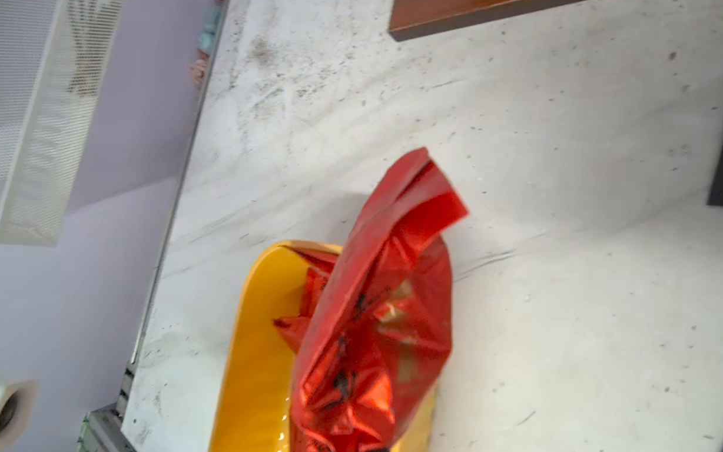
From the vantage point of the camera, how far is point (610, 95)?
0.245 metres

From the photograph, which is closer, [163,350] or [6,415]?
[6,415]

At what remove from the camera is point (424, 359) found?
8.5 centimetres

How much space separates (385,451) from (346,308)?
0.110 ft

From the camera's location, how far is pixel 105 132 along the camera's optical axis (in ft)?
1.815

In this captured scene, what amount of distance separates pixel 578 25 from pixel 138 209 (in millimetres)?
594

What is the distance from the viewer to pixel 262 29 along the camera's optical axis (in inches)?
19.73

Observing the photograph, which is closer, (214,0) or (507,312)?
(507,312)

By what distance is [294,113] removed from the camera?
0.429 metres

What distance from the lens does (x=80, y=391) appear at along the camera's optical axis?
57.6 cm

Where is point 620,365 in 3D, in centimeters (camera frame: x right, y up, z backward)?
(14.0, -7.1, -21.4)

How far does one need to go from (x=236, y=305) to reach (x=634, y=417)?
1.168ft

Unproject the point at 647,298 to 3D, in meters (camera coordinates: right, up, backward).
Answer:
(0.153, -0.037, -0.213)

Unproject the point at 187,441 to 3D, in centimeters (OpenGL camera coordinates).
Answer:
(-19.4, -22.5, -42.9)

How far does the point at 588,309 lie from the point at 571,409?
2.12 inches

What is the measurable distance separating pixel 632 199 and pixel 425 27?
199 mm

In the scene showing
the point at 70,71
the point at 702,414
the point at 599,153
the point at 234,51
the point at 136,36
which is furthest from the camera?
the point at 136,36

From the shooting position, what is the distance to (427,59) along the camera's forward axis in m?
0.336

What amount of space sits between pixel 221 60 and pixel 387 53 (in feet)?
0.965

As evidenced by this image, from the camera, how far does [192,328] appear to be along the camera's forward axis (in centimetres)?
46.7

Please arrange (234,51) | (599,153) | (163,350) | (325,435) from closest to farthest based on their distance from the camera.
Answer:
(325,435), (599,153), (163,350), (234,51)

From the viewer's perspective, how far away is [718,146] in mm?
210
